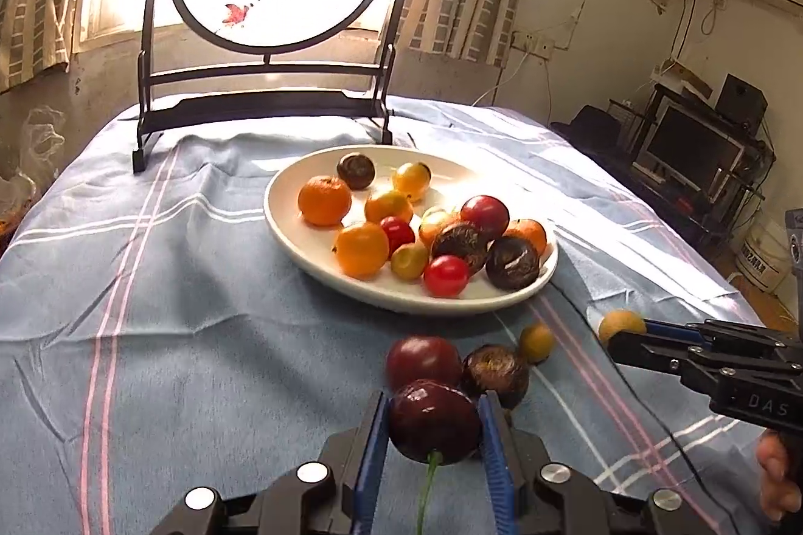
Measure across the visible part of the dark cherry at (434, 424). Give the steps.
Actual span ≈ 2.3 cm
Edge pixels: (433, 456), (437, 382)
Apparent span = √((437 − 433)² + (456 − 382)²) = 74 px
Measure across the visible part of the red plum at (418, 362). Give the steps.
Actual span ≈ 4.0 cm
Edge pixels: (385, 366), (460, 359)
Apparent span = √((460 − 385)² + (366 − 359)²) = 75 px
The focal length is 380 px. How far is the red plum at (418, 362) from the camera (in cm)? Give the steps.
Distance from the camera = focal length × actual span ÷ apparent span = 380 × 4.0 ÷ 75 = 20.3 cm
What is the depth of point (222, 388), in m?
0.182
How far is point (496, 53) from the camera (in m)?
0.968
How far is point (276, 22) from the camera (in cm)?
34.6
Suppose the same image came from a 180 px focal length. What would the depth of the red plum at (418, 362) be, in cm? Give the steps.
Distance from the camera = focal length × actual span ÷ apparent span = 180 × 4.0 ÷ 75 = 9.6 cm
